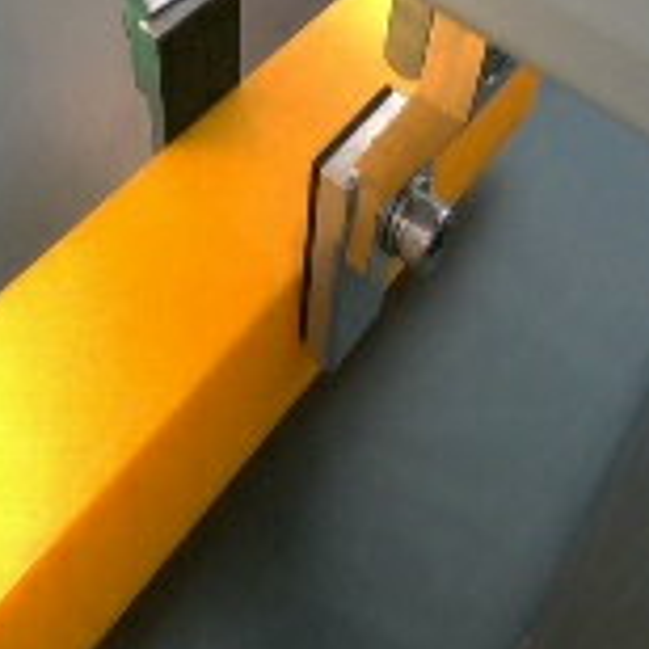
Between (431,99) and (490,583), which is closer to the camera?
(431,99)

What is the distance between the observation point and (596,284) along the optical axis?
211 millimetres

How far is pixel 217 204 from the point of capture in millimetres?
128

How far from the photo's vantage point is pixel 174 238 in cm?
12.2

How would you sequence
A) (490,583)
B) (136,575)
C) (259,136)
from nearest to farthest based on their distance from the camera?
(136,575) < (259,136) < (490,583)

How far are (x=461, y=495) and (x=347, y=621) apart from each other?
40 millimetres

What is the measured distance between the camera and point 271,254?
123mm

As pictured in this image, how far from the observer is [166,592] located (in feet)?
0.484

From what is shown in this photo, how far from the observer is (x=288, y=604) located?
151mm

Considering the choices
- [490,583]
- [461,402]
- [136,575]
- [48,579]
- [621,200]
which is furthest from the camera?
[621,200]

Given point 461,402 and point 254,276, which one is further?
point 461,402

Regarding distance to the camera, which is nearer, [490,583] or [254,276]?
[254,276]

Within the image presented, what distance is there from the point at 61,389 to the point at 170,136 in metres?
0.053

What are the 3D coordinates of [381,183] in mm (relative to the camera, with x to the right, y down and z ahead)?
(8, -16, 103)

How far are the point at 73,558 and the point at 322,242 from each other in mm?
56

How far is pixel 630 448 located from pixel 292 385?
89mm

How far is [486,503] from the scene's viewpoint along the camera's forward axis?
0.560 feet

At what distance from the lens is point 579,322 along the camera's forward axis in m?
0.203

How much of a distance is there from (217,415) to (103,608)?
0.033m

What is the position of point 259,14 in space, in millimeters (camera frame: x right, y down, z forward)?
(-26, -89, 257)

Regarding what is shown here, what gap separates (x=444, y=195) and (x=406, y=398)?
1.61 inches

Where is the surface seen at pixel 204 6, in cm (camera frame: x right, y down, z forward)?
(-2.4, -4.7, 13.1)

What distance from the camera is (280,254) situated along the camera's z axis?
0.123 metres
